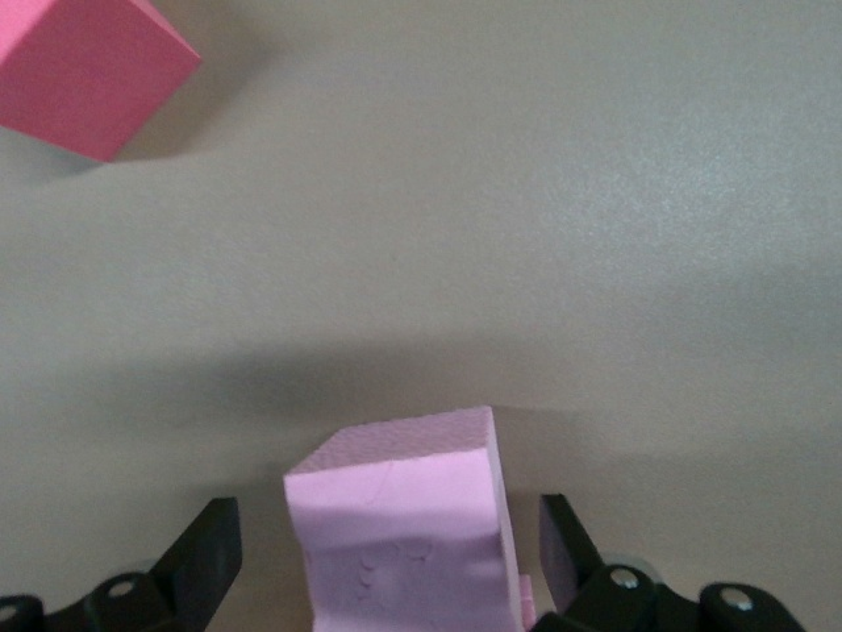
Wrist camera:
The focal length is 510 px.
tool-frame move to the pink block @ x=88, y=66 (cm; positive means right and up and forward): (-10.5, 14.5, 2.9)
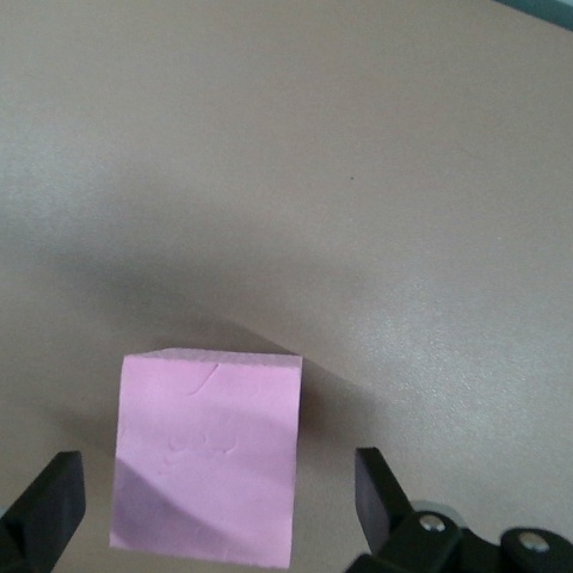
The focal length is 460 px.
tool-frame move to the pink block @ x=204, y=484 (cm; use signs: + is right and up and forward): (-0.5, -0.4, -1.2)
